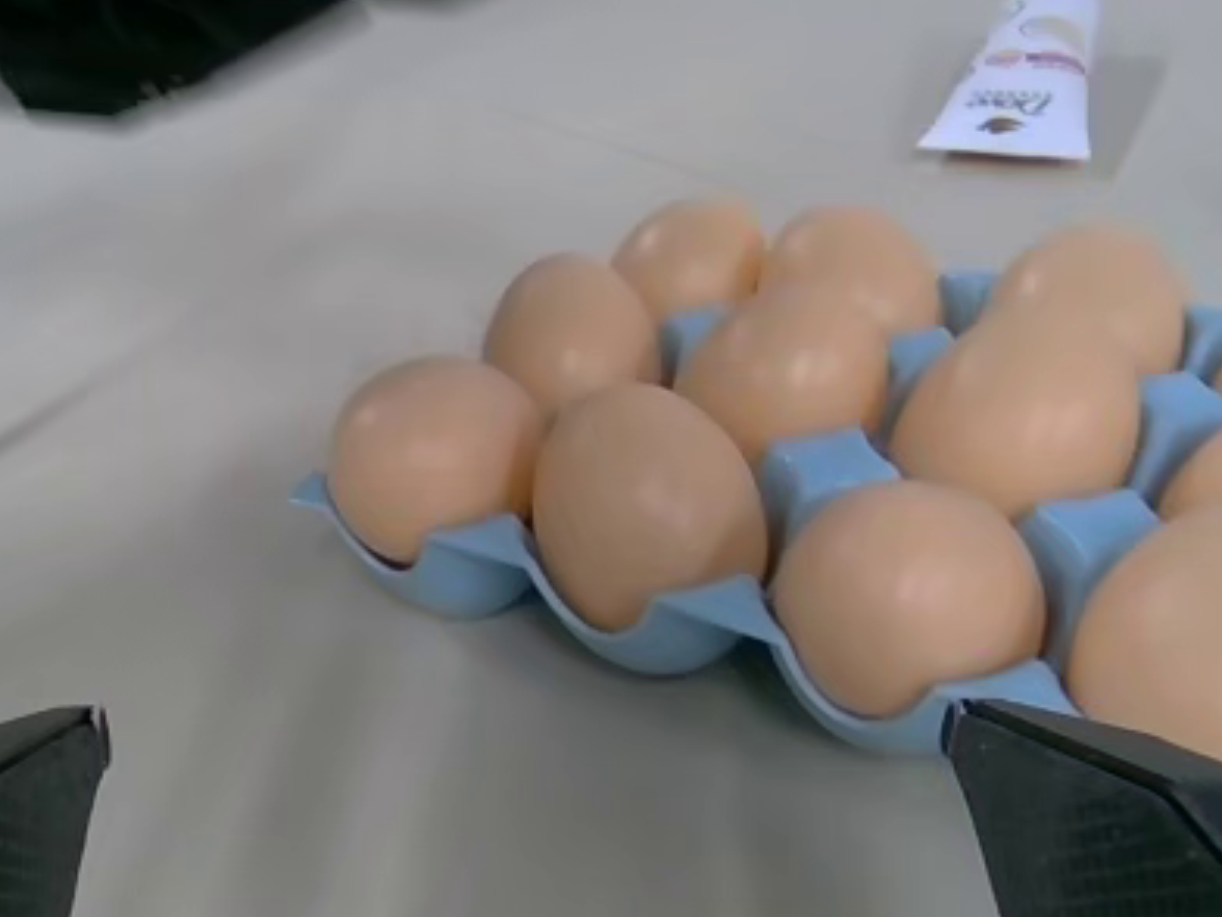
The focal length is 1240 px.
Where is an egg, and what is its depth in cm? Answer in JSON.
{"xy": [649, 506], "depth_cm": 22.1}
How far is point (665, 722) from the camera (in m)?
0.230
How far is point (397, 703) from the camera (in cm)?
24.3
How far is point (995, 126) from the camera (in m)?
0.442
